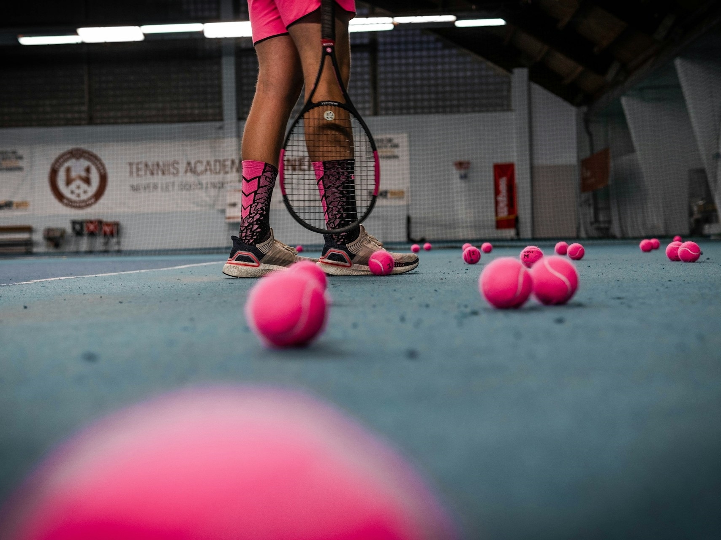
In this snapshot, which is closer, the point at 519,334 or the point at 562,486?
the point at 562,486

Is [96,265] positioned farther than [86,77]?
No

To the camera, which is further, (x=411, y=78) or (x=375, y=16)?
(x=411, y=78)

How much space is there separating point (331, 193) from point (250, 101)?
10945mm

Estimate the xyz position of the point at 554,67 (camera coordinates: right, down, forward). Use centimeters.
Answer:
(397, -415, 1258)

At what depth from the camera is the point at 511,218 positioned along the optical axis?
1291 cm

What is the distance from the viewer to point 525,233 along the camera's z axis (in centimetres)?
1306

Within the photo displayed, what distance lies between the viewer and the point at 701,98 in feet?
26.9

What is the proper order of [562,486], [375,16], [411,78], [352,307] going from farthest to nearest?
[411,78], [375,16], [352,307], [562,486]

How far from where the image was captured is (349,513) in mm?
413

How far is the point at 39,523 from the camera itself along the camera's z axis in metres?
0.43

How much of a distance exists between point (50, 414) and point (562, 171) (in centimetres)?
1336

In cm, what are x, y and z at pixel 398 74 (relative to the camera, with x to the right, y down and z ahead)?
(79, -403, 1266)

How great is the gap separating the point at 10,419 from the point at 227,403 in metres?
0.20

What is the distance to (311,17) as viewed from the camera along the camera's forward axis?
2.19 m

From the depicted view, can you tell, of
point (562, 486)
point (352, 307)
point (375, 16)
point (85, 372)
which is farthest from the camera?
point (375, 16)

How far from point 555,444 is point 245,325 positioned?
72 centimetres

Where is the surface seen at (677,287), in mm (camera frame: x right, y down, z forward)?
(855, 48, 1660)

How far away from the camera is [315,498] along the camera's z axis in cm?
43

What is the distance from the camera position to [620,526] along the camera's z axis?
1.32 feet

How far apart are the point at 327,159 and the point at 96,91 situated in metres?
12.2

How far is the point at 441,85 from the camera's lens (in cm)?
1259

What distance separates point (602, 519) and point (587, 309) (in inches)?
35.0
